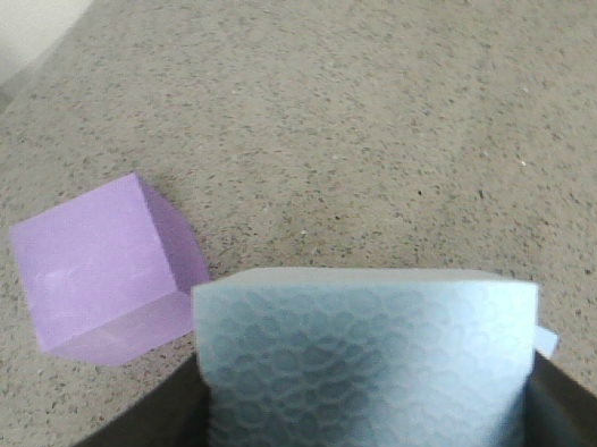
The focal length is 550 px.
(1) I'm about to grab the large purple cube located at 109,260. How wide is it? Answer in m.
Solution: 0.080 metres.
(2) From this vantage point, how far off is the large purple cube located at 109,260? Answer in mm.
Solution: 232 millimetres.
